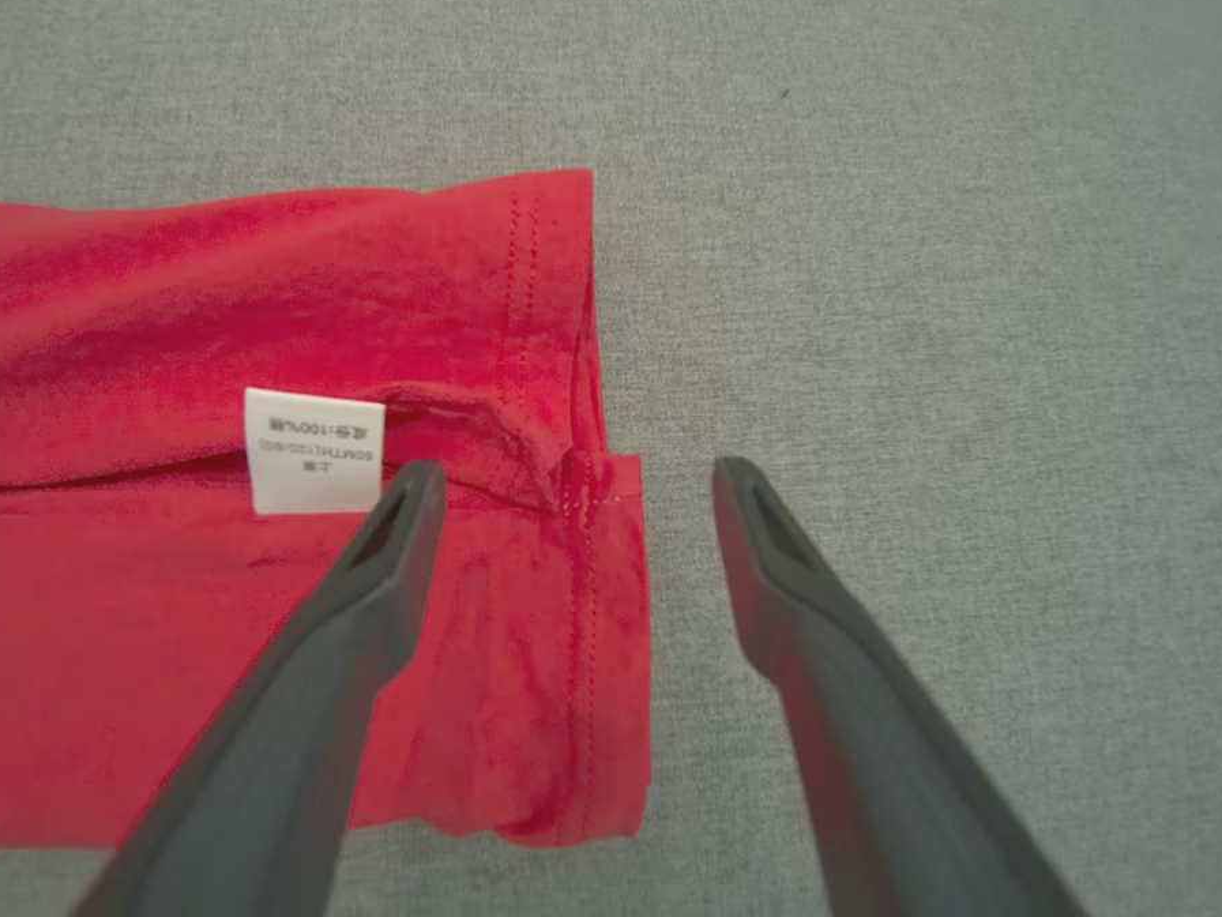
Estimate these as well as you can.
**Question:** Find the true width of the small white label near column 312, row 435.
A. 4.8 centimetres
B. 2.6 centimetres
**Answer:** B.

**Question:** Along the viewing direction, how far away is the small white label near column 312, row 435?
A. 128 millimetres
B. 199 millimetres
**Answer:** A.

